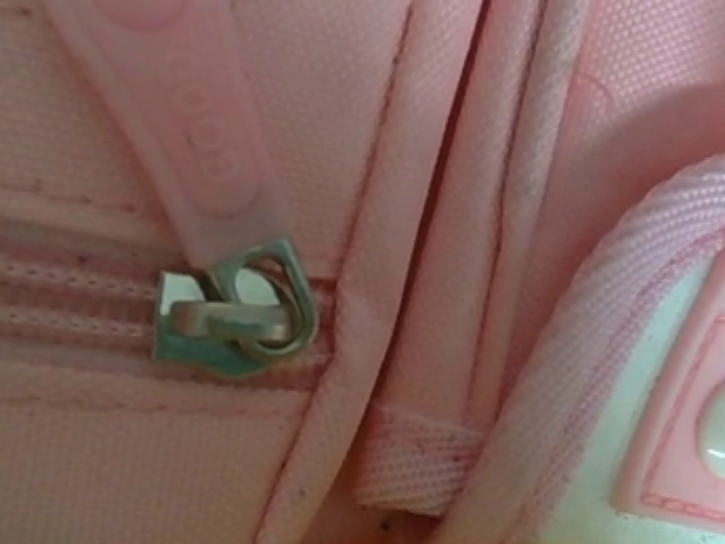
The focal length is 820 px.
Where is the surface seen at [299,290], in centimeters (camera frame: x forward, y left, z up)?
(7.8, 0.6, -0.2)

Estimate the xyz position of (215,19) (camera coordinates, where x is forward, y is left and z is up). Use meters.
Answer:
(0.071, 0.012, 0.021)

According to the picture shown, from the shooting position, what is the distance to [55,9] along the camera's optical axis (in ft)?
0.22

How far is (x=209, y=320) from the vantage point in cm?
7.6

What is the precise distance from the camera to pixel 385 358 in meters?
0.09

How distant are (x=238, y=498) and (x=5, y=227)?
3.2cm

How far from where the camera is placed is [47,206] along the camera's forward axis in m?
0.07

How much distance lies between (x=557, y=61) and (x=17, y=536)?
0.220 ft

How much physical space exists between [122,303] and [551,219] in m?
0.04

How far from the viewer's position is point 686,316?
0.08 m

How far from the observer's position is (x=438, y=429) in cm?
8.6

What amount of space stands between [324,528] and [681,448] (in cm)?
3.9

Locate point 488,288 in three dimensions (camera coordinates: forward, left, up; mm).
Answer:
(87, -14, -2)

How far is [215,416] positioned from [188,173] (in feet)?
0.08

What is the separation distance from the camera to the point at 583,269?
0.08 metres

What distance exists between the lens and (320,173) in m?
0.08

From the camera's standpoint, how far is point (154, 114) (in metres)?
0.07

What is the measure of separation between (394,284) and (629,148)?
3.0 centimetres
